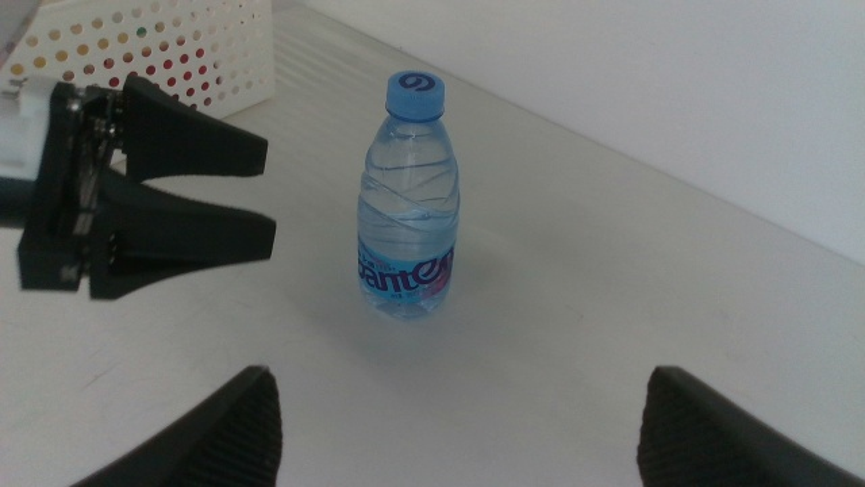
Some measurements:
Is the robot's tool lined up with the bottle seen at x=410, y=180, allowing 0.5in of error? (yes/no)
No

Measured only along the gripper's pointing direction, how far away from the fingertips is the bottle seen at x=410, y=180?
Looks like 23.1cm.

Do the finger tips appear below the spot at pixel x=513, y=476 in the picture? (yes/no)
No.

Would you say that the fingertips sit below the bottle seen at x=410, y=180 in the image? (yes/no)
Yes.

